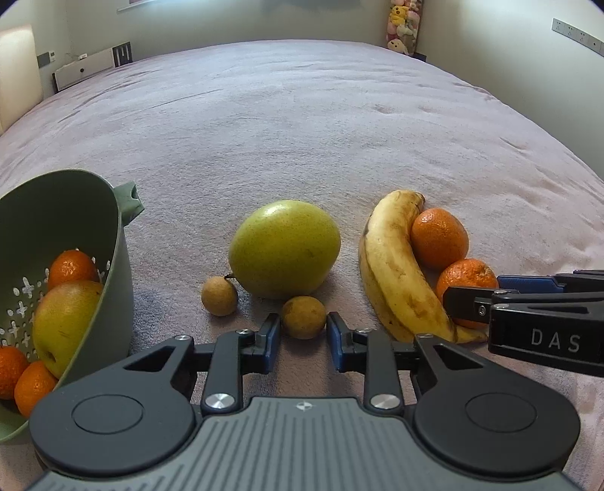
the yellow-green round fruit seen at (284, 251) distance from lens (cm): 15.6
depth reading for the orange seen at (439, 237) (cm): 18.4
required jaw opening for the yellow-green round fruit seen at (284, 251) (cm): 5.9
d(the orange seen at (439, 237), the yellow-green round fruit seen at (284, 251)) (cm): 11.1
